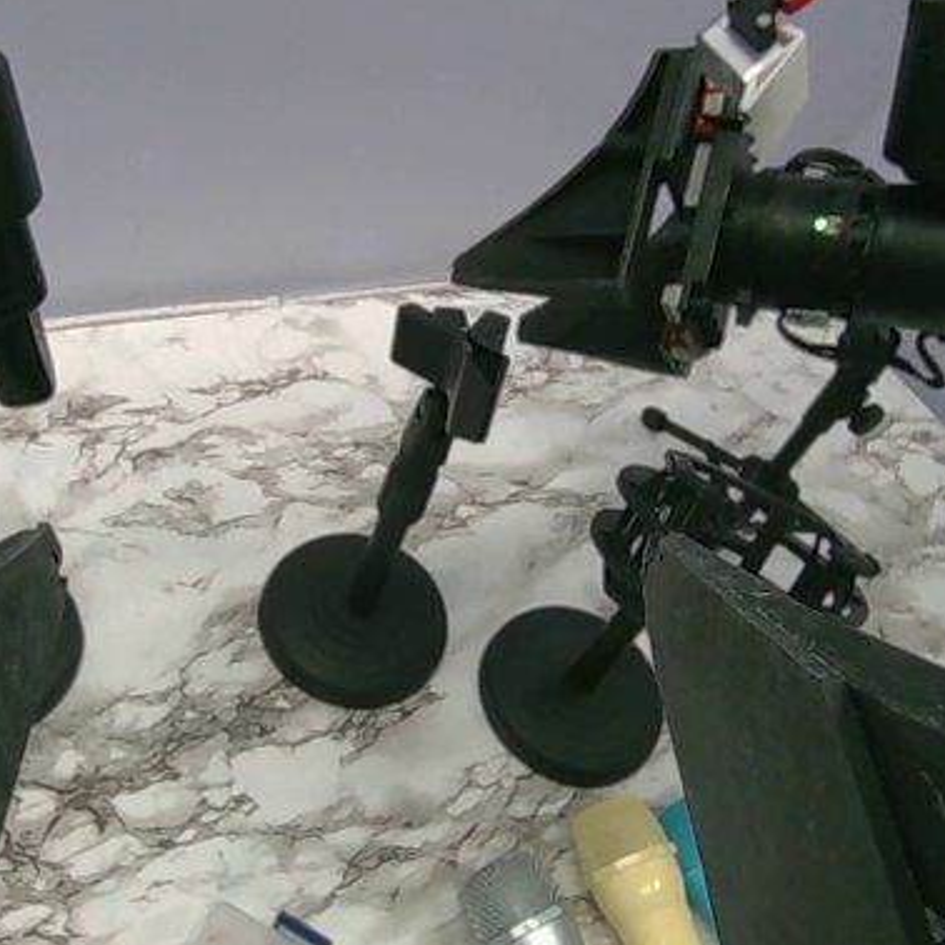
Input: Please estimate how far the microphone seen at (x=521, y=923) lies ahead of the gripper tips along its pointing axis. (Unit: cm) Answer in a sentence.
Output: In the pointing direction, the distance still to close between the jaws and the microphone seen at (x=521, y=923) is 3.0cm.
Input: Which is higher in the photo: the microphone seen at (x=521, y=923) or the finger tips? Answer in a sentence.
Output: The finger tips are higher in the photo.
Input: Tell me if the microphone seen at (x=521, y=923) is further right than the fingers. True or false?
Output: True
